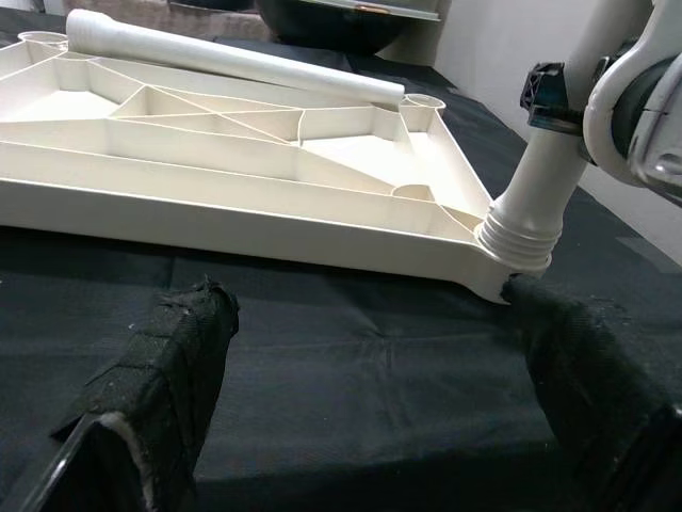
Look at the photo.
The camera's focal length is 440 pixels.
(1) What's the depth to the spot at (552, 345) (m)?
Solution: Roughly 0.083 metres from the viewpoint.
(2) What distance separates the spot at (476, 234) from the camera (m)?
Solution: 0.284 metres, roughly.
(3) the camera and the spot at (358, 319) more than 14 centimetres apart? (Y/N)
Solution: Y
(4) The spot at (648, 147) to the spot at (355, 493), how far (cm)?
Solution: Approximately 18.8 centimetres.
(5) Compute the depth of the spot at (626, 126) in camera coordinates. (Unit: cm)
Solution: Somewhere near 18.7 centimetres.
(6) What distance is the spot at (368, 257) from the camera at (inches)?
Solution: 10.8 inches, roughly.
